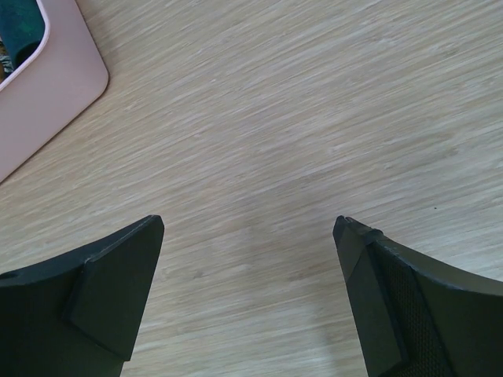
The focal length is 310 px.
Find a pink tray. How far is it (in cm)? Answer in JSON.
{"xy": [64, 78], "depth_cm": 30.2}
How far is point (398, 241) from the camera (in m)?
0.209
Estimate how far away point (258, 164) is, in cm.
26.0
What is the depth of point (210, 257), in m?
0.257
